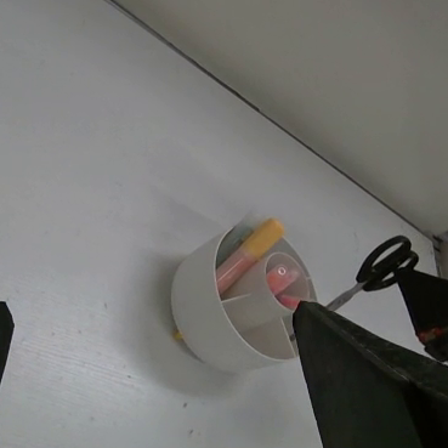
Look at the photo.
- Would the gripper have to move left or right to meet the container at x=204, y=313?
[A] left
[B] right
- B
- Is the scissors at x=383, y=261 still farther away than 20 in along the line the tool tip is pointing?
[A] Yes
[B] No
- B
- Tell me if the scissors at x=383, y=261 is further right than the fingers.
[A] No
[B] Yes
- B
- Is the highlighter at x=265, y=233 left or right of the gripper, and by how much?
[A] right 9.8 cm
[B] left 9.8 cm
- A
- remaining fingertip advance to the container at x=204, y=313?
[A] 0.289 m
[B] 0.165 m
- B
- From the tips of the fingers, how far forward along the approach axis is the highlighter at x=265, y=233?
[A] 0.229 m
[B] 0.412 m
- A
